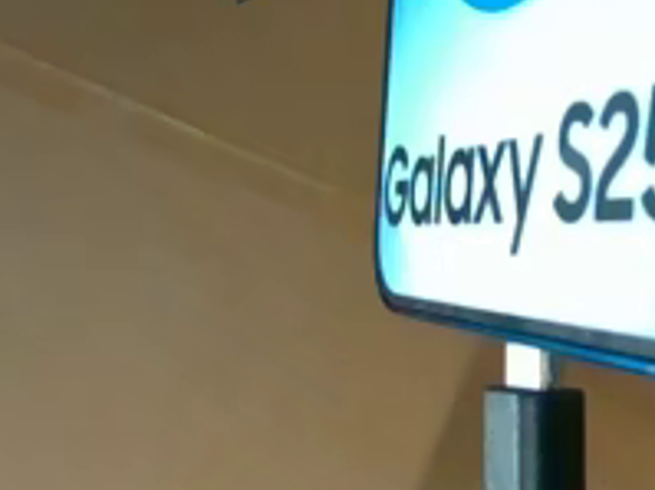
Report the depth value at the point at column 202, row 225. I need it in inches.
About 34.0 in.
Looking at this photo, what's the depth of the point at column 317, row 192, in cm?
About 87.0 cm.
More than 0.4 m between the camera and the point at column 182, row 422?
Yes.
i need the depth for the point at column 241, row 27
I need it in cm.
About 84.8 cm.
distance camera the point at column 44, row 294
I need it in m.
About 0.857 m.
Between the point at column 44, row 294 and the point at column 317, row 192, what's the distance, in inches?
About 8.5 in.
